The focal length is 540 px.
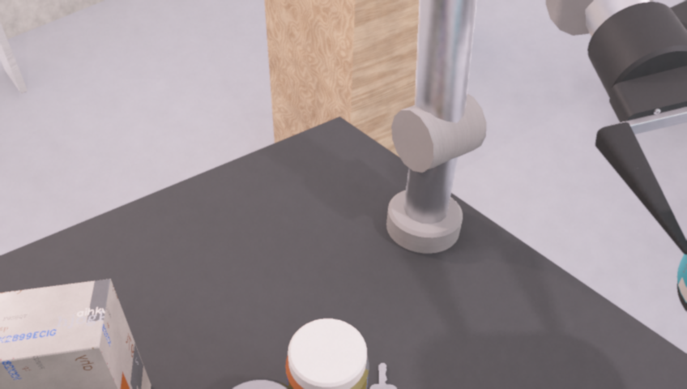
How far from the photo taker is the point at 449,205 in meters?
0.690

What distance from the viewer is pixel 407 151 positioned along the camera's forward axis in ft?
1.983

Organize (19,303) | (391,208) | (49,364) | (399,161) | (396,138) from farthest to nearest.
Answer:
(399,161) > (391,208) > (396,138) > (19,303) > (49,364)

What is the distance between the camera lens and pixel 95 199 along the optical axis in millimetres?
2108

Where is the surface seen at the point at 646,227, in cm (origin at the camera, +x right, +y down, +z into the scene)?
(115.7, 12.5, 206.1)

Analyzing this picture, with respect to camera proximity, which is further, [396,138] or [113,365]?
[396,138]

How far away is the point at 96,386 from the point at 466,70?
43.4 centimetres

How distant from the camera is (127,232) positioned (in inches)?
27.12

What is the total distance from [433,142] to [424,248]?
0.517 feet

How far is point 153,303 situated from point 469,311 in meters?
0.353

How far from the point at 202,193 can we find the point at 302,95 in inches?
45.46

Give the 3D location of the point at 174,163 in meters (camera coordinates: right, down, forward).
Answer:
(-0.718, -0.133, 2.299)

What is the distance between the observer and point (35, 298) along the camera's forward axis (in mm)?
410

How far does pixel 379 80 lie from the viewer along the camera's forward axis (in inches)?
65.86

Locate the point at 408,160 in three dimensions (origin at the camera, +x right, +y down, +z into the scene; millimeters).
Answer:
(73, -39, 608)

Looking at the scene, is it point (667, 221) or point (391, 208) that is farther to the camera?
point (391, 208)

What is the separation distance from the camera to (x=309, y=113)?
1.867 meters

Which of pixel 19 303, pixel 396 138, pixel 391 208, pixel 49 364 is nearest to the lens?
pixel 49 364

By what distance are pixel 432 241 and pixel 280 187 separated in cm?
23.5

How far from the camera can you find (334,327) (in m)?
0.431

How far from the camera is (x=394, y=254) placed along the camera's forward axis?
0.670 m

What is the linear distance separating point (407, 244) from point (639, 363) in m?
0.276
